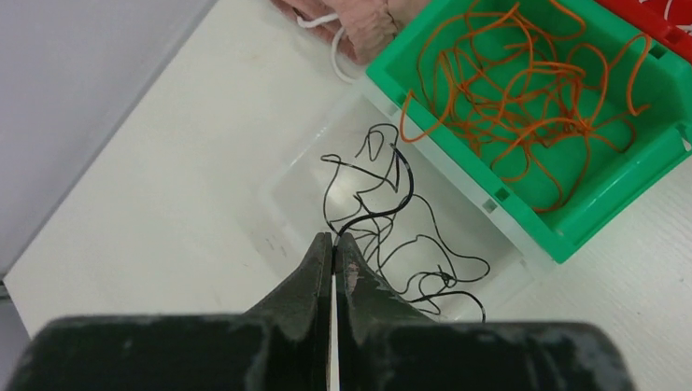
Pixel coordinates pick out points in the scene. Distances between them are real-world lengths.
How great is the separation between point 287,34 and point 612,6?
27.3 cm

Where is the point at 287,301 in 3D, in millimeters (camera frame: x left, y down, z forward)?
(12, 22, 84)

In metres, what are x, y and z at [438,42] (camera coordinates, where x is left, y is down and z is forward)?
(-0.065, -0.108, 0.284)

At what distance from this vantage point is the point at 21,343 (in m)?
0.52

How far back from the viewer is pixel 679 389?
266mm

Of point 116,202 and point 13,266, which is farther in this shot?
point 13,266

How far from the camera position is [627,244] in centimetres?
28.2

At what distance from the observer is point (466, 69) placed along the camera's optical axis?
313 millimetres

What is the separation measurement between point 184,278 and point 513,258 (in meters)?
0.32

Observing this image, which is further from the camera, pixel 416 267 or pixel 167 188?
pixel 167 188

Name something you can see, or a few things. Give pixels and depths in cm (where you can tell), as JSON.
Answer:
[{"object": "black cable", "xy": [397, 194]}, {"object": "clear bin", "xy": [298, 198]}, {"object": "green bin", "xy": [592, 221], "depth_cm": 26.0}]

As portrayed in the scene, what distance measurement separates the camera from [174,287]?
41.9cm

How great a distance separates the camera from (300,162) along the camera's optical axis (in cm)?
29.8

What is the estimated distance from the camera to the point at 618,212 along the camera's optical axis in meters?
0.26

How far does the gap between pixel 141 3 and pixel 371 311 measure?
1.472 feet

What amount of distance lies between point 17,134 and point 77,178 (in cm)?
9.3

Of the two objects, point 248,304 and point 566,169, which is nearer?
point 566,169

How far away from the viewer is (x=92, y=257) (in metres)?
0.47
